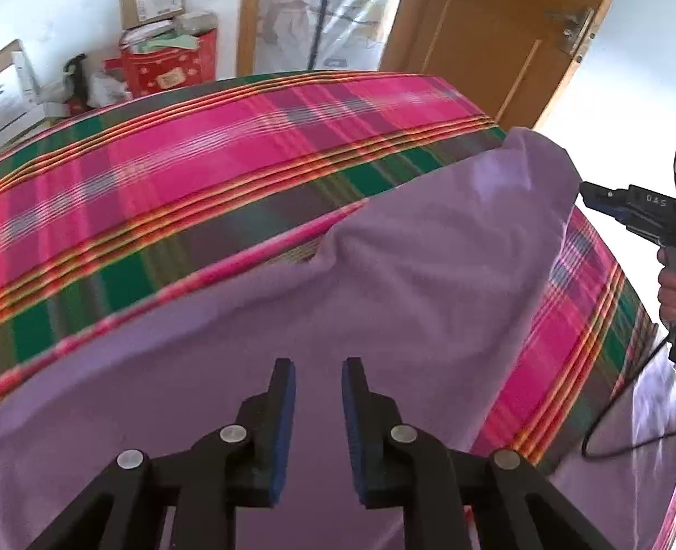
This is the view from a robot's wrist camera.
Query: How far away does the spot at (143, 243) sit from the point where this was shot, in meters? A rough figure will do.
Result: Around 0.20 m.
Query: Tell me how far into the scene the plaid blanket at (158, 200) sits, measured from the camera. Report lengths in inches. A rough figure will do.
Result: Maybe 9 in.
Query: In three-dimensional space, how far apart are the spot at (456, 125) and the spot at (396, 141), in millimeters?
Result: Around 117 mm.
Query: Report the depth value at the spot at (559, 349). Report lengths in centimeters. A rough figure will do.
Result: About 23 cm.
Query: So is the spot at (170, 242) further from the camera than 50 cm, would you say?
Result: No.
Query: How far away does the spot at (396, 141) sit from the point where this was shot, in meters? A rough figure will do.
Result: Roughly 0.32 m.
